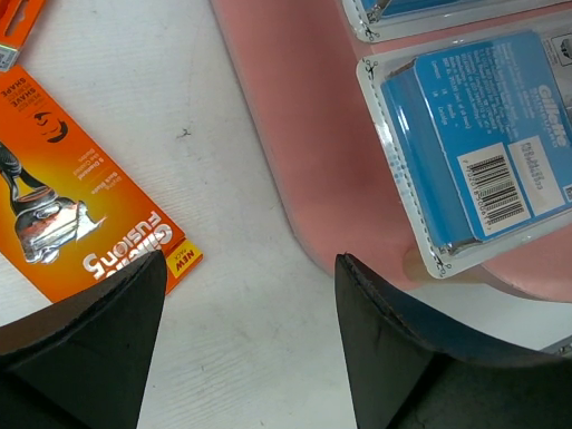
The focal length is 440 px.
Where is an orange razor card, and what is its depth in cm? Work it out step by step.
Location: (57, 188)
Endpoints: (2, 254), (104, 153)
Size in the image = sqrt((104 - 2)^2 + (254 - 153)^2) = 144 px
True size: about 9.9 cm
Distance = focal length * true size / size in the image = 440 * 9.9 / 144 = 30.2 cm
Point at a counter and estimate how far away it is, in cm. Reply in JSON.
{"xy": [135, 49], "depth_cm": 36.5}
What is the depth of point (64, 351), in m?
0.075
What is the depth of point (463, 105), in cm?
17.8
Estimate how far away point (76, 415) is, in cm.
8.0
